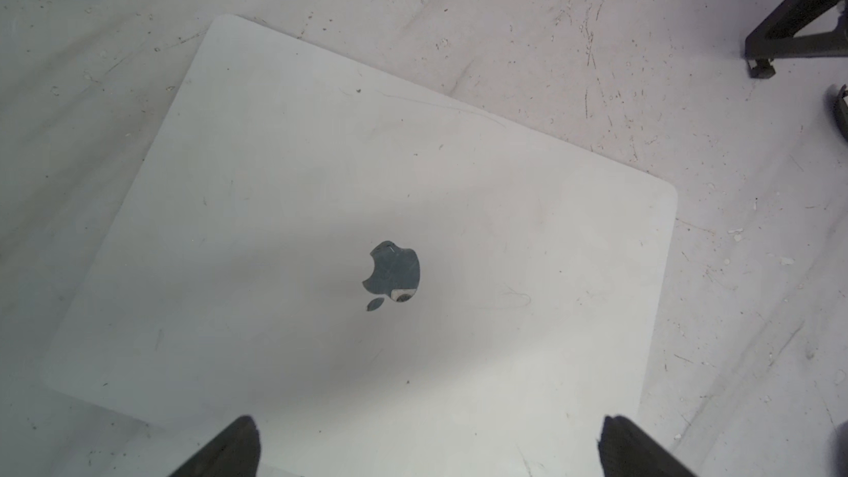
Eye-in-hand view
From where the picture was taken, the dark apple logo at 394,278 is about 19.2 centimeters away.
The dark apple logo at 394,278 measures 2.6 centimeters across.
